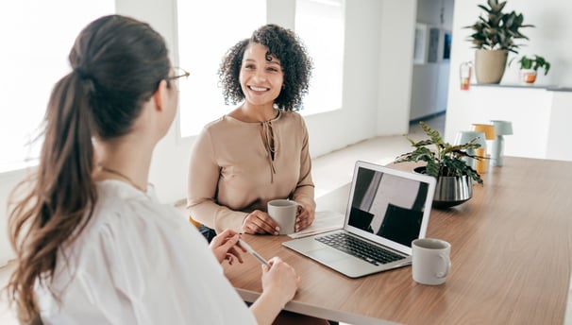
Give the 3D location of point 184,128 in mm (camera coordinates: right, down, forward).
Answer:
(-891, -302, 4488)

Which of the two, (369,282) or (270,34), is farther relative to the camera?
(270,34)

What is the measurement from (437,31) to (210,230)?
9.30 meters

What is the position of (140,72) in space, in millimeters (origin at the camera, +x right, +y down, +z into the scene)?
(-239, -148, 839)

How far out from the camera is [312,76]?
7.20ft

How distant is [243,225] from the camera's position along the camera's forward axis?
1.55 meters

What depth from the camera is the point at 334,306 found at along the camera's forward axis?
107 centimetres

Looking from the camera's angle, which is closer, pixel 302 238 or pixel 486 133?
pixel 302 238

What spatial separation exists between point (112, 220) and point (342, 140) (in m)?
6.64

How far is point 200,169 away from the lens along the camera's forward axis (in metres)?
1.75

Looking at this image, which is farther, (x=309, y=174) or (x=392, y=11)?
(x=392, y=11)

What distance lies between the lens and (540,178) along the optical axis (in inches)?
89.7

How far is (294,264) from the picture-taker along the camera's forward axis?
1.30 m

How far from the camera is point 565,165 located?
2559mm

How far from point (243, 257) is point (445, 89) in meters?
10.8

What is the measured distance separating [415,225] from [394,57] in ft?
24.3

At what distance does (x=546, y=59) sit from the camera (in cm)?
555

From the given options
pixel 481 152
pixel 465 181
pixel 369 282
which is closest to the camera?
pixel 369 282

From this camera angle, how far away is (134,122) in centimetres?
86

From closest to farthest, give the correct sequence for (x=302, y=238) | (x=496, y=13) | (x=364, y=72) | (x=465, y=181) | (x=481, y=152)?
(x=302, y=238)
(x=465, y=181)
(x=481, y=152)
(x=496, y=13)
(x=364, y=72)

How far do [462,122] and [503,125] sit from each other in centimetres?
381

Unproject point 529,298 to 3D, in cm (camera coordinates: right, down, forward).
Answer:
(54, 30, 112)

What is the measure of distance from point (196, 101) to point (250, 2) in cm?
122
